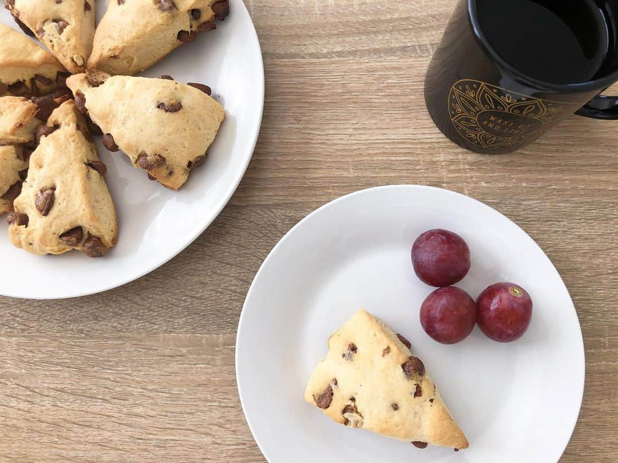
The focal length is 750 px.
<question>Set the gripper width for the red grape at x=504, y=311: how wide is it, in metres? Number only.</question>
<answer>0.029</answer>
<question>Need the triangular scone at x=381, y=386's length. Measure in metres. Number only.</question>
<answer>0.090</answer>
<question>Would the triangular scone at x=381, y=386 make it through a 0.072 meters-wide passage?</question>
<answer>Yes</answer>
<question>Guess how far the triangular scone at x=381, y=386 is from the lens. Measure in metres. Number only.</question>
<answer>0.393</answer>
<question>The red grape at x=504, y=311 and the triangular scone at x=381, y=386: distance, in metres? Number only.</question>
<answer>0.076</answer>
